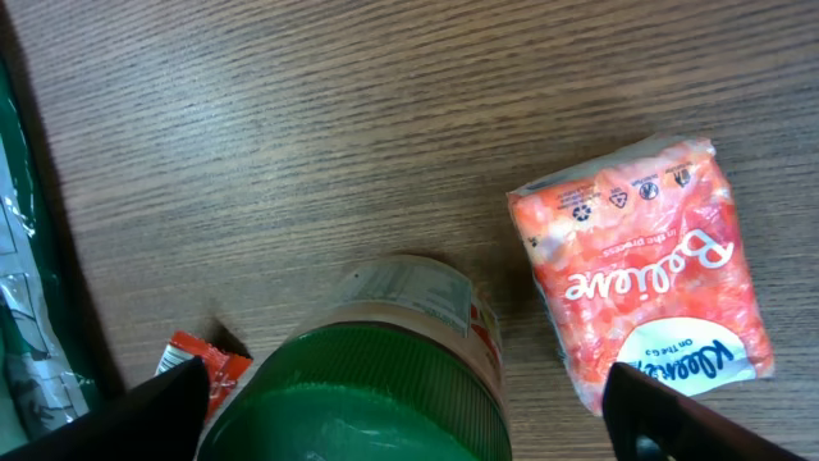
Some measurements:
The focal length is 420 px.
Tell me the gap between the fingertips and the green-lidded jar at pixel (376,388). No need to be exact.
Approx. 2 centimeters.
